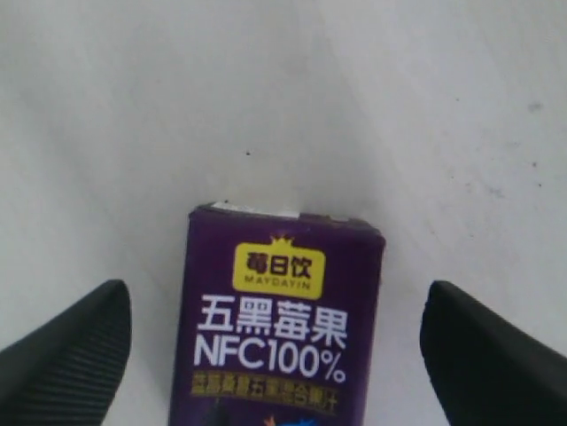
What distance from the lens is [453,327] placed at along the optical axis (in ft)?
0.332

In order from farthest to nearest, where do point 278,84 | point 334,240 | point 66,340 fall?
point 278,84, point 334,240, point 66,340

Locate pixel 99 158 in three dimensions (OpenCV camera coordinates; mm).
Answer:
(-60, -12, 144)

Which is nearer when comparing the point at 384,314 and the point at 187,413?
the point at 187,413

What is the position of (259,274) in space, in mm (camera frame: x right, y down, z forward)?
(-6, 20, 108)

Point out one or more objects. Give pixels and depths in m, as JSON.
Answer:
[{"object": "dark purple drink carton", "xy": [278, 319], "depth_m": 0.108}]

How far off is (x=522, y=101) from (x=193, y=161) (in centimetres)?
10.5

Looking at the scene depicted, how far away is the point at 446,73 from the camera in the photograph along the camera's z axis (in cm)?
13.7

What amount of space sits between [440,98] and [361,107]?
0.080 ft

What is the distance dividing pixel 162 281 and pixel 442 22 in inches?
4.77

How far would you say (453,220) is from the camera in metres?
0.139

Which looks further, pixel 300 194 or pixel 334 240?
pixel 300 194

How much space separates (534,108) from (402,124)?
0.040 metres

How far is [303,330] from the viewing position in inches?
4.25

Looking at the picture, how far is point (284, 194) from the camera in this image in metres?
0.140

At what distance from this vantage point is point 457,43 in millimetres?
136

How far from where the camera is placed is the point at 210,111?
0.462 ft

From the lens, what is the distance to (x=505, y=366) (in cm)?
8.1
